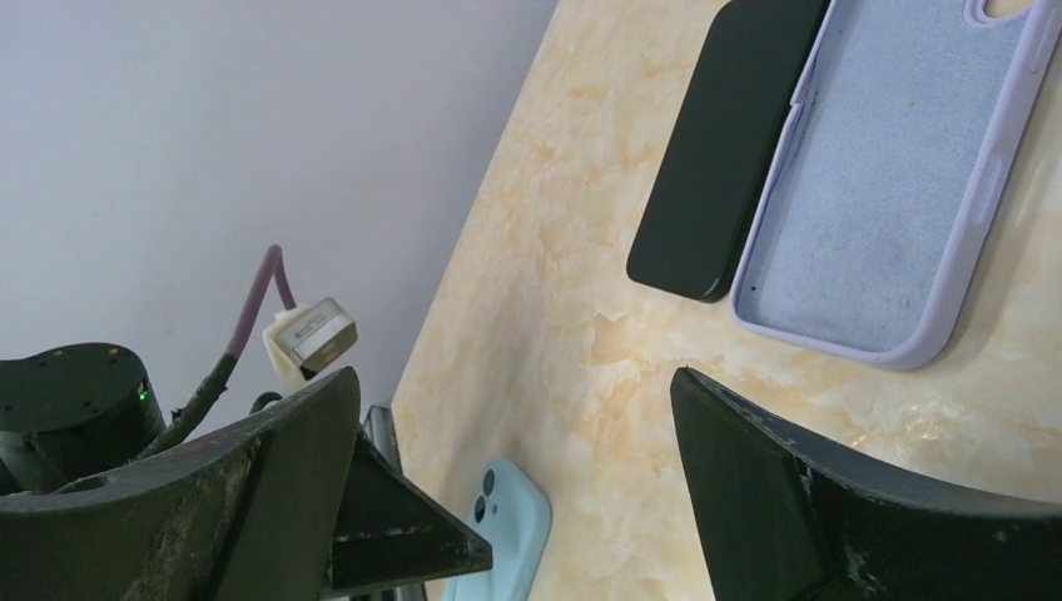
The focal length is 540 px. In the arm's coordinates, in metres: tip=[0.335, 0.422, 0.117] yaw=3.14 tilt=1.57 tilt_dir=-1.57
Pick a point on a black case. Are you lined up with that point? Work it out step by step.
Black case: at (691, 234)
Where the gripper would land, going straight down: (753, 457)
Error right in the picture ≈ 0.008 m, ignoring height (the point only appears left of the landing spot because of the viewpoint)
Error up in the picture ≈ 0.101 m
Picture right, in the arm's axes = (cos(yaw), sin(yaw)) = (cos(3.14), sin(3.14)) = (-1.000, 0.002)
Picture up, in the arm's axes = (-sin(yaw), cos(yaw)) = (-0.002, -1.000)
Move = error right × picture right + error up × picture up = 0.008 × (-1.000, 0.002) + 0.101 × (-0.002, -1.000) = (-0.008, -0.101) m
New position = tip + move = (0.335, 0.422) + (-0.008, -0.101) = (0.327, 0.321) m
Distance to move = √((-0.008)² + (-0.101)²) = 0.101 m
Lined up (within 0.02 m)? 0.101 ≥ 0.02, so no
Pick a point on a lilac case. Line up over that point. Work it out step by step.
Lilac case: at (923, 69)
Where the gripper would land, going straight down: (753, 457)
Error right in the picture ≈ 0.108 m
Error up in the picture ≈ 0.090 m
Picture right, in the arm's axes = (cos(yaw), sin(yaw)) = (cos(3.14), sin(3.14)) = (-1.000, 0.002)
Picture up, in the arm's axes = (-sin(yaw), cos(yaw)) = (-0.002, -1.000)
Move = error right × picture right + error up × picture up = 0.108 × (-1.000, 0.002) + 0.090 × (-0.002, -1.000) = (-0.108, -0.090) m
New position = tip + move = (0.335, 0.422) + (-0.108, -0.090) = (0.227, 0.332) m
Distance to move = √((-0.108)² + (-0.090)²) = 0.141 m
Lined up to begin with (within 0.02 m)? 0.141 ≥ 0.02, so no
